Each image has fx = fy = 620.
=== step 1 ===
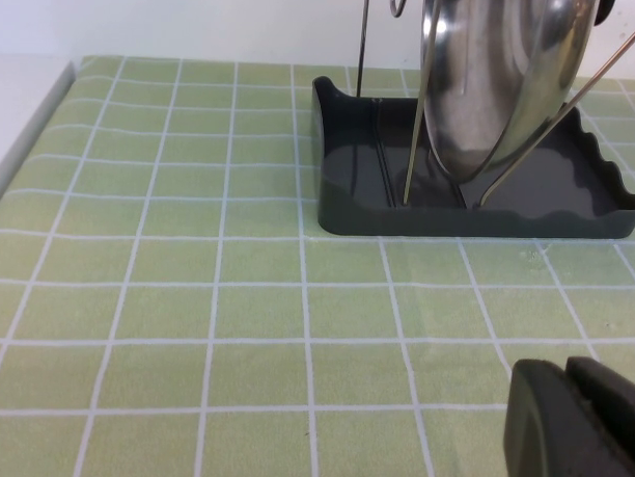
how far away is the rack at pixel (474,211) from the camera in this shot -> Approximately 38.7 cm.
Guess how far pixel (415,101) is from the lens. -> Estimated at 49.6 cm.
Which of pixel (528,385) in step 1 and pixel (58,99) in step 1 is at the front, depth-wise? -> Pixel (528,385) in step 1.
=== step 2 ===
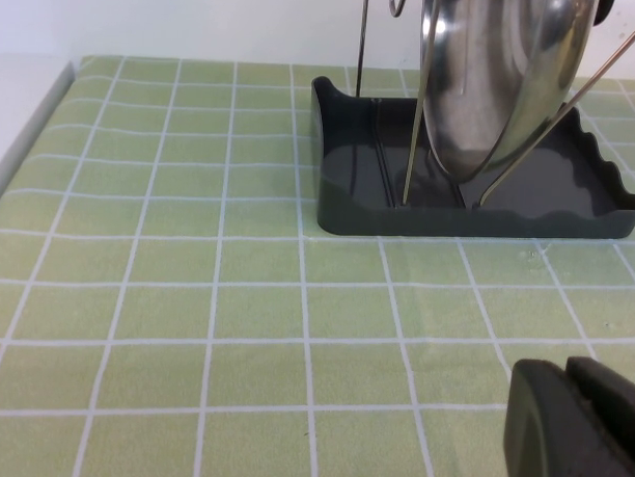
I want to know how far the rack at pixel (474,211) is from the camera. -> Around 38.7 cm.
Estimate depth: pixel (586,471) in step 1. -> About 7.6 cm.
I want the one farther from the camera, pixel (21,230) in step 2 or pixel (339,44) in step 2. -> Pixel (339,44) in step 2 is farther.
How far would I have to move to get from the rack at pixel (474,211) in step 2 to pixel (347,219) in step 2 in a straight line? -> ~7.8 cm
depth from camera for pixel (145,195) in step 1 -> I'd estimate 42.0 cm.
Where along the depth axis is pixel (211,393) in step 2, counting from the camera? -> It's roughly 29.8 cm from the lens.
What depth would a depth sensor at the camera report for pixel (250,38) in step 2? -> Around 57.6 cm.
